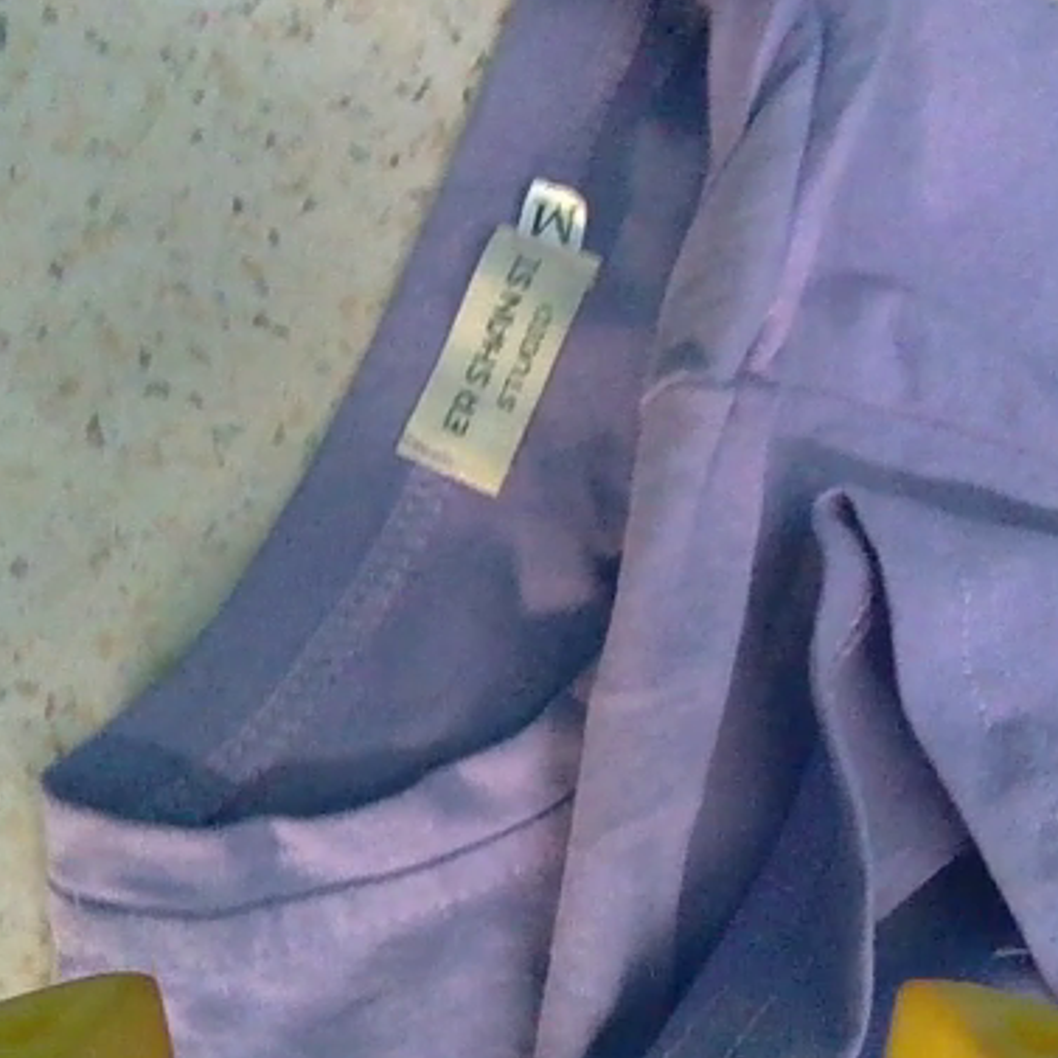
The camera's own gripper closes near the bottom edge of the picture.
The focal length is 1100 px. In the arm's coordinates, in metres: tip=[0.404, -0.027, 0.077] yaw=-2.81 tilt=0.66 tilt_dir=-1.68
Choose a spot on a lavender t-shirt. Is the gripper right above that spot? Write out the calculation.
Lavender t-shirt: at (919, 613)
Where the gripper would land: (384, 929)
Gap right in the picture ≈ 0.079 m
Gap up in the picture ≈ 0.047 m
Picture right, in the arm's axes = (cos(yaw), sin(yaw)) = (cos(-2.81), sin(-2.81)) = (-0.946, -0.326)
Picture up, in the arm's axes = (-sin(yaw), cos(yaw)) = (0.326, -0.946)
Move = gap right × picture right + gap up × picture up = 0.079 × (-0.946, -0.326) + 0.047 × (0.326, -0.946) = (-0.059, -0.070) m
Target = tip + move = (0.404, -0.027) + (-0.059, -0.070) = (0.345, -0.097) m
Length of the move = √((-0.059)² + (-0.070)²) = 0.092 m
Lined up (within 0.02 m)? 0.092 ≥ 0.02, so no
